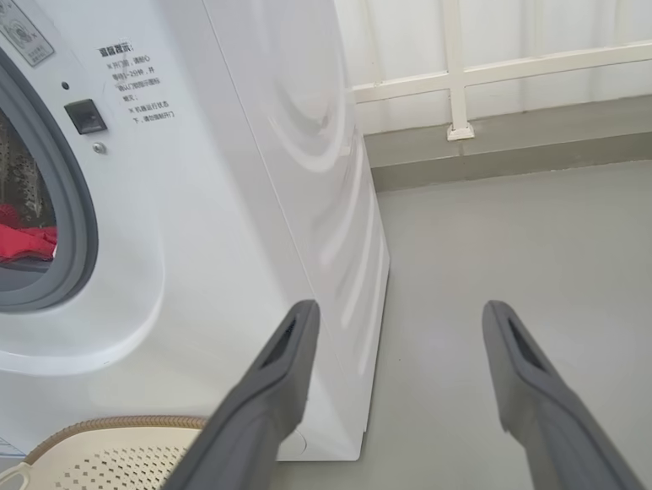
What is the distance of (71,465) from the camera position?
0.523 m

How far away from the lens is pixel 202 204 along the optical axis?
0.995ft

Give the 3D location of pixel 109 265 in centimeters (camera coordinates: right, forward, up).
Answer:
(-18.8, 38.9, -1.8)

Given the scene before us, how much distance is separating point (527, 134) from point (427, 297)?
0.545m

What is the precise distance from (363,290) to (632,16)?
3.037 ft

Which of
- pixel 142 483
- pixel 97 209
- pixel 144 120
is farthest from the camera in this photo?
pixel 142 483

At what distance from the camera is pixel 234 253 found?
0.324 metres

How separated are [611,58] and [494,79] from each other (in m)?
0.270

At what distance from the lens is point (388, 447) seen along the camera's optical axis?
0.514m

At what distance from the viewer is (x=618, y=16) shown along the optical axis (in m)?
0.854

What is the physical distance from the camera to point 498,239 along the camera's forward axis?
0.771 m

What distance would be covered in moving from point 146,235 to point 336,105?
0.295 metres

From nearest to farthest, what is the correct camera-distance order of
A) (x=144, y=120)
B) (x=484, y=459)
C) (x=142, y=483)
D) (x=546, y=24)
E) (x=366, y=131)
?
1. (x=144, y=120)
2. (x=484, y=459)
3. (x=142, y=483)
4. (x=546, y=24)
5. (x=366, y=131)

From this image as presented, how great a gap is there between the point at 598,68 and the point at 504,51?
258mm

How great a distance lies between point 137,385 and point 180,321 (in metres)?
0.130

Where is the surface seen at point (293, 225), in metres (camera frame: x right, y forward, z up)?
(-0.028, 0.374, 0.017)

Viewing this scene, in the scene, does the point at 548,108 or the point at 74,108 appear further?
the point at 548,108

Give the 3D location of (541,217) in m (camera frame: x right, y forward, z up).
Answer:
(0.433, 0.789, 0.056)

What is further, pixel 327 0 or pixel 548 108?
pixel 548 108

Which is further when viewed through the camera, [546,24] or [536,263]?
[546,24]

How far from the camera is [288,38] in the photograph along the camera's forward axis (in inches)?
15.61

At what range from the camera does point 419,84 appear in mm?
966

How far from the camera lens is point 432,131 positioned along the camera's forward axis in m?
1.070
